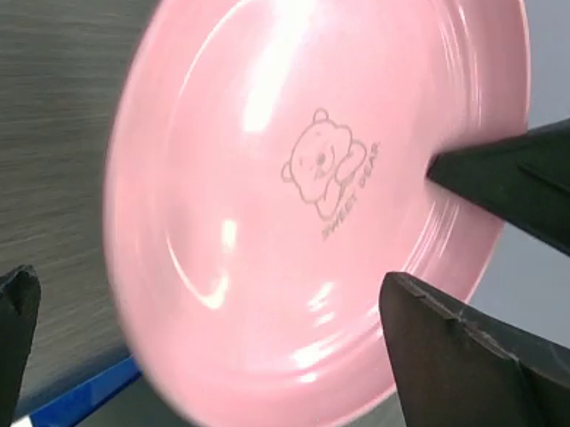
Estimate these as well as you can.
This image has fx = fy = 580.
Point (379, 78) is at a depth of 223 mm.
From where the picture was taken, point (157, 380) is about 165 mm away.
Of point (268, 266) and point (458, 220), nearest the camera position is point (268, 266).
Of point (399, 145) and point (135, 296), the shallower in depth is point (135, 296).
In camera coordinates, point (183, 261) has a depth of 177 mm.
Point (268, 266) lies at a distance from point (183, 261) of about 41 mm.
